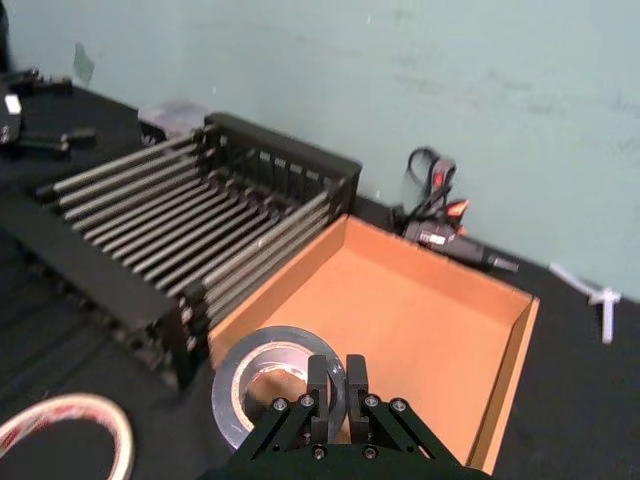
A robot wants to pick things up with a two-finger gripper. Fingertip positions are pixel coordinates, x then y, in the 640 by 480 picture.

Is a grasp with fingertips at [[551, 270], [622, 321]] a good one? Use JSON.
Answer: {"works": false, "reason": "blocked"}

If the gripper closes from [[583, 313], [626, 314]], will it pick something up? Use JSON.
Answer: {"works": true}

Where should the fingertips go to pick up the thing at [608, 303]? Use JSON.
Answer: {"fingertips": [[586, 304], [614, 307]]}

